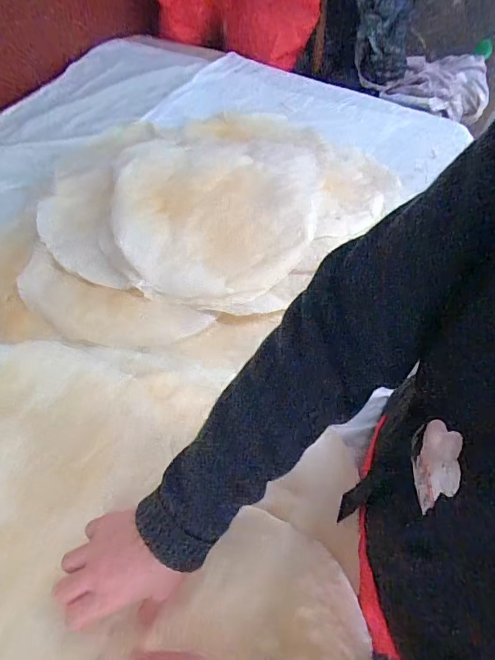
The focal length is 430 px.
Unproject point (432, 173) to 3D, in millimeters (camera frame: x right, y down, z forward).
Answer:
(437, -369, 1005)

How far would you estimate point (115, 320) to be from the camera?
63.8cm

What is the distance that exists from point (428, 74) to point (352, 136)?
0.675 m

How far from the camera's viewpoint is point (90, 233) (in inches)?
28.61

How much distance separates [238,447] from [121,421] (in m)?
0.218

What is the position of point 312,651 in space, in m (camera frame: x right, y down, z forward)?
(0.062, 0.304, 0.403)

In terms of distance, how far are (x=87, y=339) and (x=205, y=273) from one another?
0.204 metres

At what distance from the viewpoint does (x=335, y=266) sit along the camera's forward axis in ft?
1.010

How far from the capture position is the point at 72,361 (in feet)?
1.747

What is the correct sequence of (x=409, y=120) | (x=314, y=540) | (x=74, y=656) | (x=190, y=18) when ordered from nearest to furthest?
1. (x=74, y=656)
2. (x=314, y=540)
3. (x=409, y=120)
4. (x=190, y=18)

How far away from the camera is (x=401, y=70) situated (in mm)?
1465

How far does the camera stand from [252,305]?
0.673m

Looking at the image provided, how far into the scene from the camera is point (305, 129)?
3.400ft

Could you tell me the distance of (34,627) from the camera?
38.8 cm

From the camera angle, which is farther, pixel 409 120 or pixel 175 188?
pixel 409 120

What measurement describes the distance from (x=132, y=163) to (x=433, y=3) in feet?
5.998

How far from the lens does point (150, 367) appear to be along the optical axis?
58.9cm

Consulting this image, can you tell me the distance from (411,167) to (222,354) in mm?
691

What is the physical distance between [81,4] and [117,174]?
0.753m

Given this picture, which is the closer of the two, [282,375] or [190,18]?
[282,375]

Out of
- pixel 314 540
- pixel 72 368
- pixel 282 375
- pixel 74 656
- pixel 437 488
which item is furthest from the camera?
pixel 72 368

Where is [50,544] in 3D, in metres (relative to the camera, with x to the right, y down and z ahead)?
(-0.197, 0.215, 0.427)

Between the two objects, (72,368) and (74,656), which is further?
(72,368)
